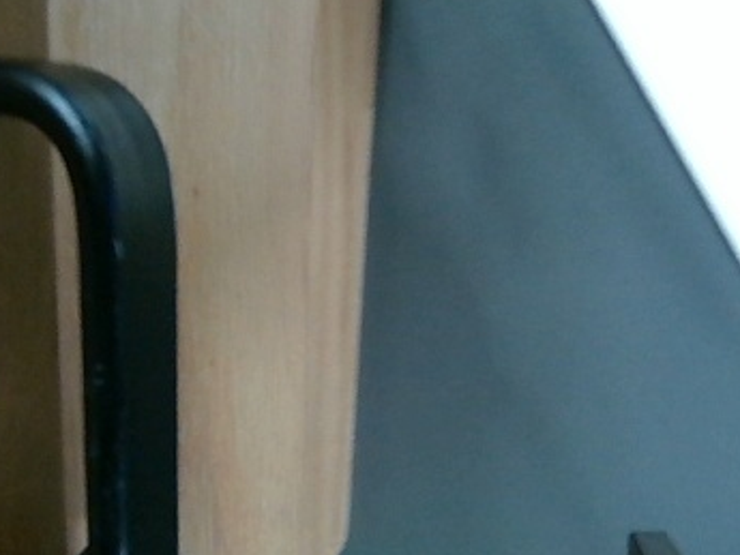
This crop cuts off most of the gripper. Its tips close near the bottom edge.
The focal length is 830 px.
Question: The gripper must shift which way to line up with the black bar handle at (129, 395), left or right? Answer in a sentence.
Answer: That's left.

